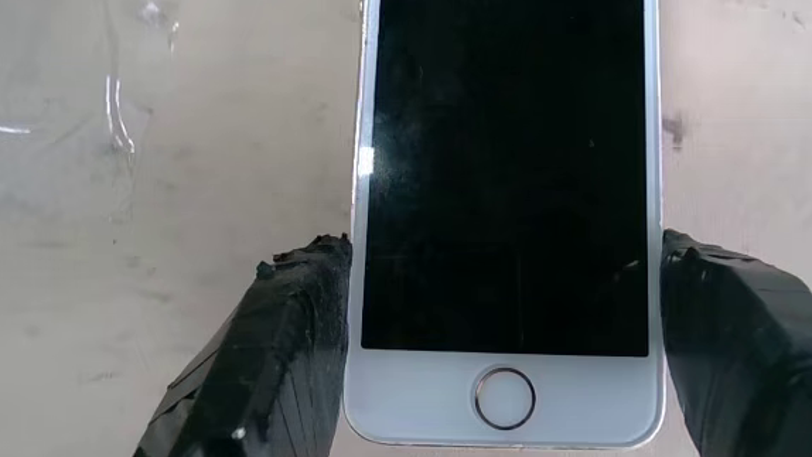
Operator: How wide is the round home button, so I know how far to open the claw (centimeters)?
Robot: about 1.1cm
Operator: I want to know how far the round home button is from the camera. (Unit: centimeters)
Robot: about 9.4cm
